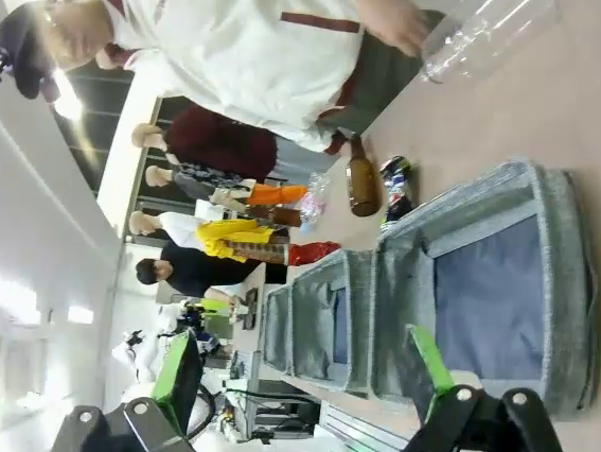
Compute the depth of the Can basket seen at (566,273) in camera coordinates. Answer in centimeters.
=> 24.7 centimeters.
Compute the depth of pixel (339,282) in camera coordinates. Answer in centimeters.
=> 78.2 centimeters.
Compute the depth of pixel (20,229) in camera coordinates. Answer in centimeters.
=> 241.4 centimeters.
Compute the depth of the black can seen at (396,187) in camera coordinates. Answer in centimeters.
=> 58.6 centimeters.
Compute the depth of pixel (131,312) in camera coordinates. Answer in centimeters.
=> 514.2 centimeters.
